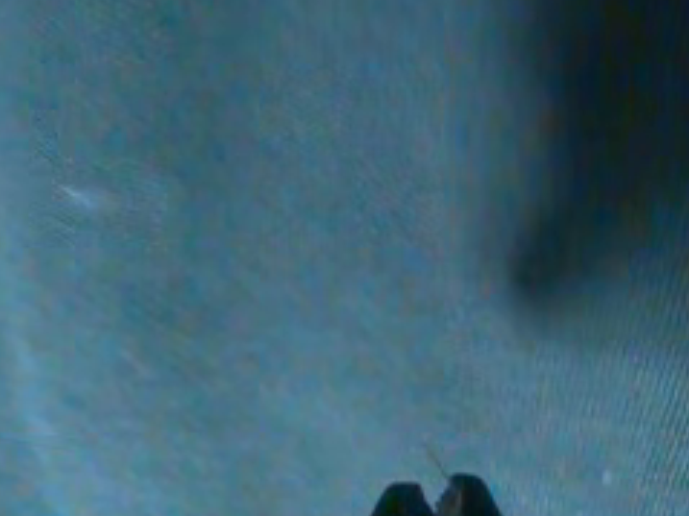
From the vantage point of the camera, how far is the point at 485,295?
106 mm

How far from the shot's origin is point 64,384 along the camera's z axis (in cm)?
13.8

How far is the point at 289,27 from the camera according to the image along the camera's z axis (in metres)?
0.092

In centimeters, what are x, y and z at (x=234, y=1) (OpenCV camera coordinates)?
(-1.1, -2.5, 9.2)

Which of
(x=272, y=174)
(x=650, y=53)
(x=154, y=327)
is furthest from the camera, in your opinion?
(x=154, y=327)

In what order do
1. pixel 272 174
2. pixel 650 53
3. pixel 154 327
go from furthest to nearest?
pixel 154 327
pixel 272 174
pixel 650 53

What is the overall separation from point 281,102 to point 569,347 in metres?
0.043

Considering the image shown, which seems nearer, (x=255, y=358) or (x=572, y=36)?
(x=572, y=36)

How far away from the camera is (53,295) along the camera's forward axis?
0.126 m

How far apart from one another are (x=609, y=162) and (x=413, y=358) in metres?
0.037

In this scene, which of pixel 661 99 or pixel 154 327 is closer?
pixel 661 99

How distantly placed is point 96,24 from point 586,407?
0.071 m

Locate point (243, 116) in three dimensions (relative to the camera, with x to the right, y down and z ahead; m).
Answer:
(-0.010, -0.015, 0.100)

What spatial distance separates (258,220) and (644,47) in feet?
0.157

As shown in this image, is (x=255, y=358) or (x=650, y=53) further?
(x=255, y=358)

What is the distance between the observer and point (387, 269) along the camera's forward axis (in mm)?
108

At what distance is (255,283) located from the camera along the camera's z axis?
11.5 centimetres

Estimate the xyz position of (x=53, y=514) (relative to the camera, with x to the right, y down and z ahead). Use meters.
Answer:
(-0.047, 0.041, 0.159)

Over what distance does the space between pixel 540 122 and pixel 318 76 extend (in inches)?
0.90

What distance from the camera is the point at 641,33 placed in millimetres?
82

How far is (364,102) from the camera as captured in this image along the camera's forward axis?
0.095 m

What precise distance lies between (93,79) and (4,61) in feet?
0.034

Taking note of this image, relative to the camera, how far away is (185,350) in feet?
0.415
